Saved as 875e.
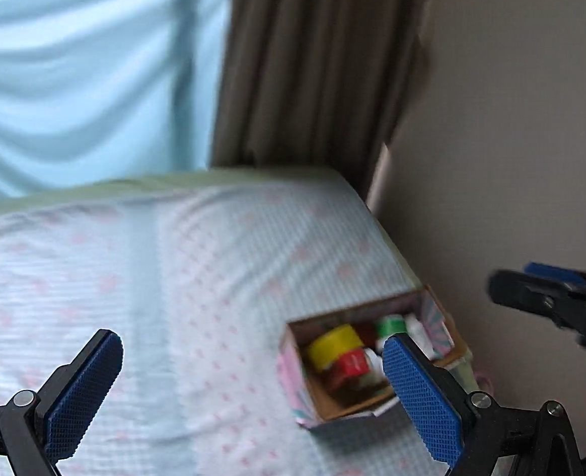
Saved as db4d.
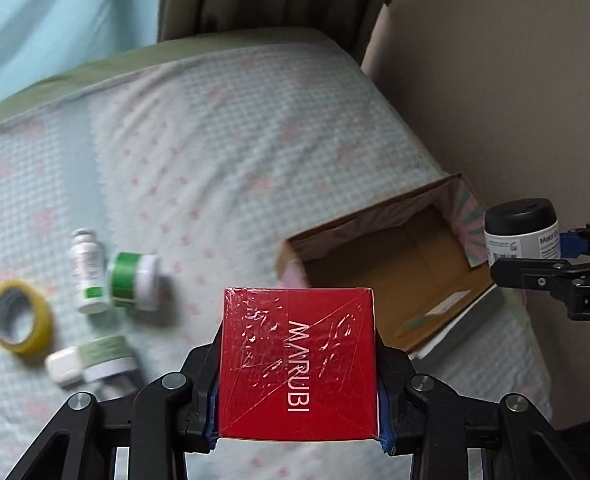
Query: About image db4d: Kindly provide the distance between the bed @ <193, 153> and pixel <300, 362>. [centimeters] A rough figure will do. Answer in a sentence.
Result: It comes to 47cm.
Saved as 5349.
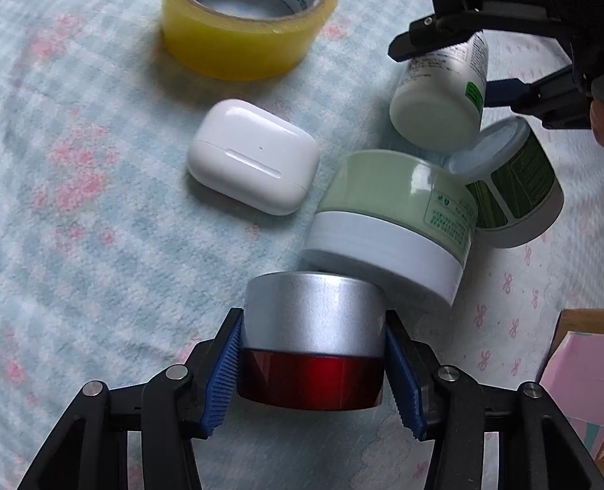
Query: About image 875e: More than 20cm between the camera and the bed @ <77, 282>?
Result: Yes.
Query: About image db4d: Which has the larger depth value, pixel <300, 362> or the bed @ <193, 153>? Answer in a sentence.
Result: My answer is the bed @ <193, 153>.
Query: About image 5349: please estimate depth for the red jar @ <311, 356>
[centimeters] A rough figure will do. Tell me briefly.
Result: Somewhere near 9cm.
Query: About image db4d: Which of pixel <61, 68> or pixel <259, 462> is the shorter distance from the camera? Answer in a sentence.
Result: That would be pixel <259, 462>.
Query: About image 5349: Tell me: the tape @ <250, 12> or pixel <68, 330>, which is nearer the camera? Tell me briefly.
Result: Pixel <68, 330>, by the look of it.
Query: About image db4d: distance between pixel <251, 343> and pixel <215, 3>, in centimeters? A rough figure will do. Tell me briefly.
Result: About 73cm apart.
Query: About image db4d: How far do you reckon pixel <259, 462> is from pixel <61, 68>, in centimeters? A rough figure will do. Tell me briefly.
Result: roughly 91cm
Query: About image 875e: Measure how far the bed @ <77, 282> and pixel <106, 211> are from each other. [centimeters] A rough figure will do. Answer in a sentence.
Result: That's roughly 22cm.
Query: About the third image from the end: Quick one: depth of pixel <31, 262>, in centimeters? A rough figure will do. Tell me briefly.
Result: About 53cm from the camera.
